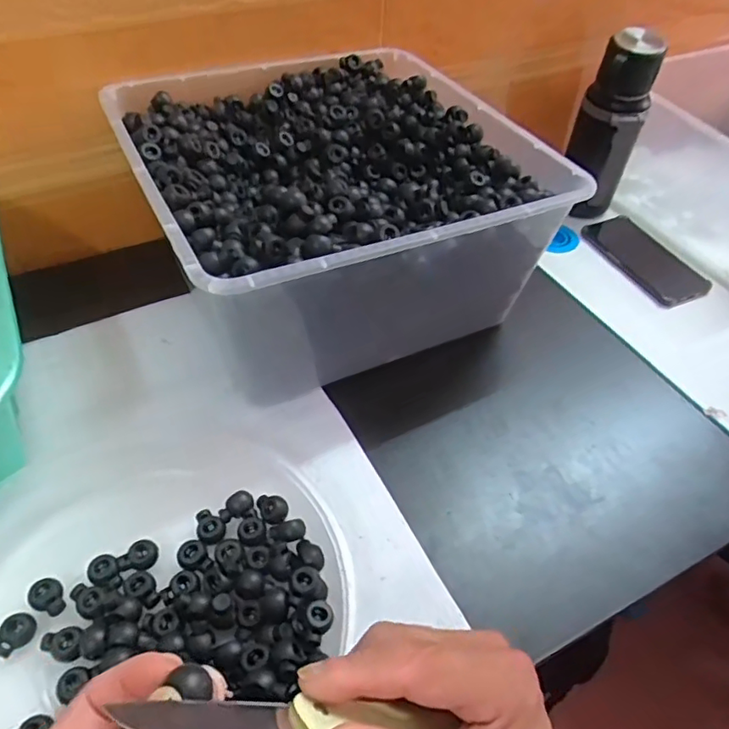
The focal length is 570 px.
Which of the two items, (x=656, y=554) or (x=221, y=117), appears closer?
(x=656, y=554)

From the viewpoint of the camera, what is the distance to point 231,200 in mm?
439

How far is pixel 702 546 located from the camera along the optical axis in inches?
15.03

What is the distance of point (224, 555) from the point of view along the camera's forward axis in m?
0.346

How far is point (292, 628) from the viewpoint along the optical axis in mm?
312

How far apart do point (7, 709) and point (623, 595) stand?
35.3 cm

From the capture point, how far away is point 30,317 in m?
0.513

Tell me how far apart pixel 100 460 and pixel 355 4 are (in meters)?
0.462

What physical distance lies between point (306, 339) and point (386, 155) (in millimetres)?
177

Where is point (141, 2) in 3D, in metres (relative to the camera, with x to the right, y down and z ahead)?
(-0.176, -0.286, 0.451)

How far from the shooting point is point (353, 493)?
38.4cm

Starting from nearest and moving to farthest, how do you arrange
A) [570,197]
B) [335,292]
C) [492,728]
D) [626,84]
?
[492,728] → [570,197] → [335,292] → [626,84]

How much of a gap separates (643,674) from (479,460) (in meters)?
1.216

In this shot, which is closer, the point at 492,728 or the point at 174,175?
the point at 492,728

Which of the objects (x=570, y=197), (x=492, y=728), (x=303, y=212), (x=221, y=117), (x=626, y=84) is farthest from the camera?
(x=626, y=84)

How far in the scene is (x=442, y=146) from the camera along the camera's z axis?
0.495 metres

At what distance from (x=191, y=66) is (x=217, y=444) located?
0.332 metres

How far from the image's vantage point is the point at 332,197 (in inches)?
15.02

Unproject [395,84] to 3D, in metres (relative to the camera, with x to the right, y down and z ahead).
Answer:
(0.029, -0.259, 0.529)

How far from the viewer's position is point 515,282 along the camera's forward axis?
1.547 feet

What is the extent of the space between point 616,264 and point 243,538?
24.43 inches

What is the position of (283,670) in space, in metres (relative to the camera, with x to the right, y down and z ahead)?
(-0.040, 0.153, 0.285)
